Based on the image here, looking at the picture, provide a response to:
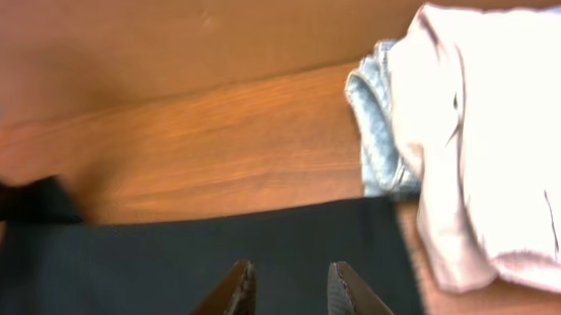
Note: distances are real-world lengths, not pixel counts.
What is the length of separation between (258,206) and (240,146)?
0.088 m

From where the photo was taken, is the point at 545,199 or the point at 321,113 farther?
the point at 321,113

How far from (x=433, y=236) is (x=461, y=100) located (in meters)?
0.116

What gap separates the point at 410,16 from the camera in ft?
1.283

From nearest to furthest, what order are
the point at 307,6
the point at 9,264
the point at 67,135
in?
the point at 307,6, the point at 9,264, the point at 67,135

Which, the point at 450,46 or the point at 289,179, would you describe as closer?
the point at 450,46

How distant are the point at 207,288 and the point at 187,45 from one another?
287mm

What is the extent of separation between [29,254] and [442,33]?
0.533 m

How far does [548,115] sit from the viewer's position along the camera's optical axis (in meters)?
0.253

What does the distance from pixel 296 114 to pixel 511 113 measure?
9.37 inches

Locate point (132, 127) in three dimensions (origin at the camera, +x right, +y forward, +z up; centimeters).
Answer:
(-21.6, 48.7, 4.5)

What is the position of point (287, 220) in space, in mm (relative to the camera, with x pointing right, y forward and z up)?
(8, 354, -68)

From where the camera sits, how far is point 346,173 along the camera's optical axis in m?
0.366

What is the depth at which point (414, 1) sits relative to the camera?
373mm

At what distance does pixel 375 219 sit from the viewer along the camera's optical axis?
1.084 ft

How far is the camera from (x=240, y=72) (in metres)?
0.459

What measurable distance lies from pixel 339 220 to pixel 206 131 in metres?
0.219

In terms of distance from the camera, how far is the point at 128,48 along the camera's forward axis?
0.411 metres

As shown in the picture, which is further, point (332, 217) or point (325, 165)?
point (325, 165)

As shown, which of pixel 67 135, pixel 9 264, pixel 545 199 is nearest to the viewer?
pixel 545 199

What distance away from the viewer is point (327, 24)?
395 mm

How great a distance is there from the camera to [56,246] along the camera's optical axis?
0.410 metres

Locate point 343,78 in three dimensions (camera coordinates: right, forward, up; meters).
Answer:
(0.085, 0.438, 0.106)
